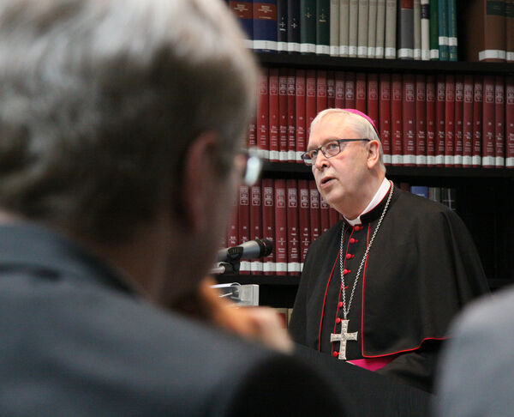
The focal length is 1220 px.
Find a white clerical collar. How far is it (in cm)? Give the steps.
Position in the image: (373, 202)
Opposite edges: (351, 225), (390, 183)
Span in the image = √((390 - 351)² + (225 - 183)²) = 57 px
Actual span ≈ 15.6 cm
Distance from the camera = focal length · actual span / span in the image = 1220 · 15.6 / 57 = 333.9 cm
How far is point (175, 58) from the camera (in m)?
1.559
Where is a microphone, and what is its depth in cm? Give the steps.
Position in the image: (246, 250)
Opposite edges: (216, 257), (272, 244)
Span in the image = √((272 - 216)² + (257 - 244)²) = 57 px
Actual span ≈ 12.7 cm
Distance from the camera = focal length · actual span / span in the image = 1220 · 12.7 / 57 = 271.8 cm
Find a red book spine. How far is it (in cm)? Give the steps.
Position in the image: (280, 227)
Opposite edges: (280, 178), (281, 274)
Span in the image = √((281 - 280)² + (274 - 178)²) = 96 px
Actual span ≈ 28.1 cm
Distance from the camera = focal length · actual span / span in the image = 1220 · 28.1 / 96 = 357.1 cm
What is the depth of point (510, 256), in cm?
364.6
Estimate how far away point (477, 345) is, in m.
1.537
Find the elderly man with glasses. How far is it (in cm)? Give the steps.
Position in the image: (379, 261)
Opposite edges: (341, 109), (410, 384)
Span in the image = √((410 - 341)² + (384 - 109)²) = 284 px
Actual span ≈ 74.7 cm
Distance from the camera = focal length · actual span / span in the image = 1220 · 74.7 / 284 = 320.9 cm
